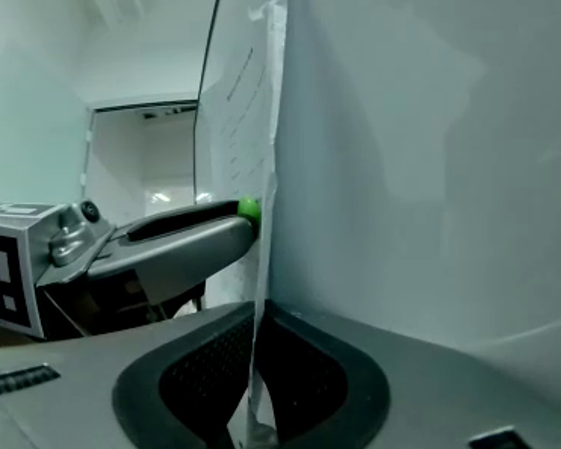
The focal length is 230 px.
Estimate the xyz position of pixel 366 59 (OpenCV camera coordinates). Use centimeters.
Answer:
(2.9, -5.2, 6.0)

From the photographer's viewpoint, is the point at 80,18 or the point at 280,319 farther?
the point at 80,18

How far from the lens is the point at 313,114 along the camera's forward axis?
0.106 metres

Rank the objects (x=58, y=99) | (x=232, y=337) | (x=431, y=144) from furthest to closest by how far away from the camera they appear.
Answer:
(x=58, y=99), (x=232, y=337), (x=431, y=144)

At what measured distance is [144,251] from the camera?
0.385 feet

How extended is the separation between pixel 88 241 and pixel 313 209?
5.58 inches

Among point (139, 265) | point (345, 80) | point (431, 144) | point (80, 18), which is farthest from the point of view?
point (80, 18)

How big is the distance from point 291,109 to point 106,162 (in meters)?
2.135

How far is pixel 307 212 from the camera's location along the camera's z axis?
12.1cm

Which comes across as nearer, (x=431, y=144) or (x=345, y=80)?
(x=431, y=144)

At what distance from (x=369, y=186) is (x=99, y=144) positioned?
6.983ft

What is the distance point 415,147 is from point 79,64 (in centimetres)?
266.3

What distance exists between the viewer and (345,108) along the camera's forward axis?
0.246 ft

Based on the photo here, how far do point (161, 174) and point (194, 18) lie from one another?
1670 mm

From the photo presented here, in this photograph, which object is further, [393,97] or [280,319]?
[280,319]

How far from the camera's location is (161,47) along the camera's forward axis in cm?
147.9

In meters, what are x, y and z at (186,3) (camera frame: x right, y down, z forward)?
(-0.899, -2.131, 1.488)

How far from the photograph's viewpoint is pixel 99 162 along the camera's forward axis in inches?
58.23

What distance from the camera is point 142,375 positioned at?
0.186 ft

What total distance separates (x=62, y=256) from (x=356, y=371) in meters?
0.155

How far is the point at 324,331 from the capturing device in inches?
3.73

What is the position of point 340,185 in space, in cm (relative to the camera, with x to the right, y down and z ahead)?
(2.8, -1.8, 10.4)

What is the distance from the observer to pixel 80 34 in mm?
1218
